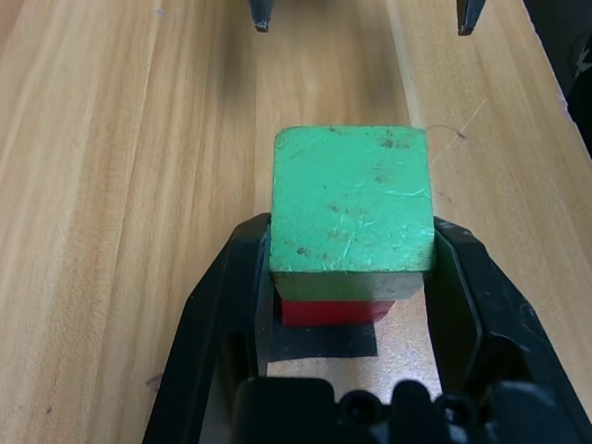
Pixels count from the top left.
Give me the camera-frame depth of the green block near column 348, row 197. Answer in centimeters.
11
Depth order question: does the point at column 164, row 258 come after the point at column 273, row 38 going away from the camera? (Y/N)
N
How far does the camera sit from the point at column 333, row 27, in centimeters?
26
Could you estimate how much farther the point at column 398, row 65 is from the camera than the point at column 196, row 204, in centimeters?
4
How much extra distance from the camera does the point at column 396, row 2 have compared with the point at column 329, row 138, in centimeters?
16
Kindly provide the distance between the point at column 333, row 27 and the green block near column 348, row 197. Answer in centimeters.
19
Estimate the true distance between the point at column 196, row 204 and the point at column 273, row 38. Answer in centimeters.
12
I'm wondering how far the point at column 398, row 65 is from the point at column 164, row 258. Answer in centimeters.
16
